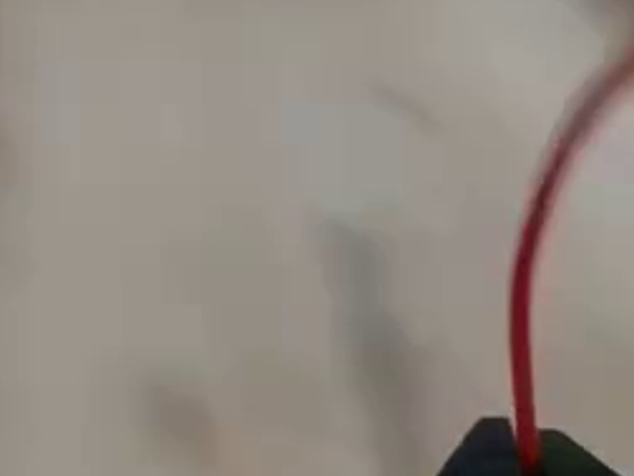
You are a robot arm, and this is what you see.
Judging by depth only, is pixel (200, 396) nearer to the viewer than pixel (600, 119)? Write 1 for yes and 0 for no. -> 1
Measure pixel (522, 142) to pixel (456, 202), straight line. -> 4.1 cm
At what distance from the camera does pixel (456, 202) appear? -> 27.1 cm
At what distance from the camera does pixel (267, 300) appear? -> 24.6 cm
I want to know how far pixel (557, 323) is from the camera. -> 23.8 cm
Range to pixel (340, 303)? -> 24.5 cm
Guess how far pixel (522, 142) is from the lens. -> 29.1 cm
